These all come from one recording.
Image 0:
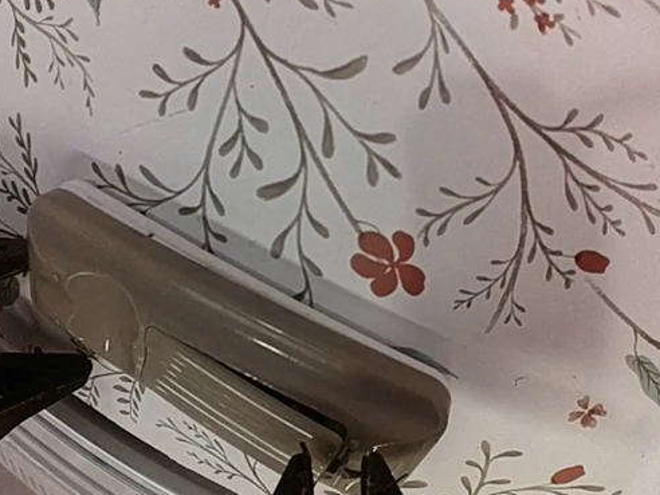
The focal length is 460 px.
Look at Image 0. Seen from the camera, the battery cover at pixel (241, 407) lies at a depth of 10.7 cm.
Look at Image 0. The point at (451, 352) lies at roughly 11.2 cm from the camera.
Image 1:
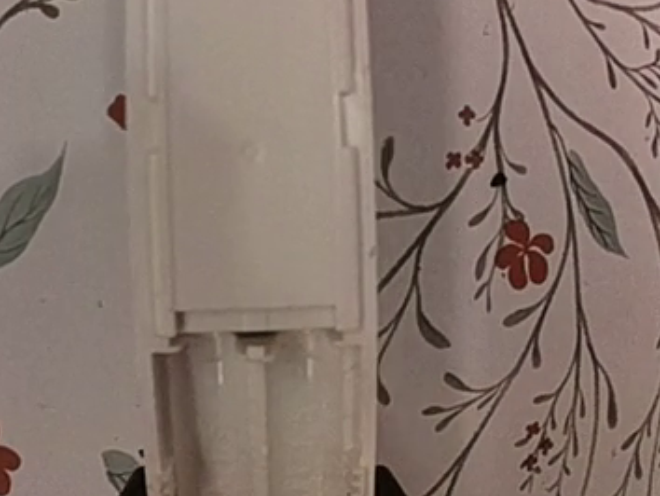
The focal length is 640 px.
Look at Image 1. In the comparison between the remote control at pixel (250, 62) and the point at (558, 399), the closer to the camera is the remote control at pixel (250, 62).
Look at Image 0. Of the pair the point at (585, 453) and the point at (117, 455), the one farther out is the point at (117, 455).
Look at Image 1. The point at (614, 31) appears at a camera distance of 14.2 cm.
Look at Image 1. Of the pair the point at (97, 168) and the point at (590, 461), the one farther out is the point at (590, 461).
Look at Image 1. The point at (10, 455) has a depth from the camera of 12.6 cm.
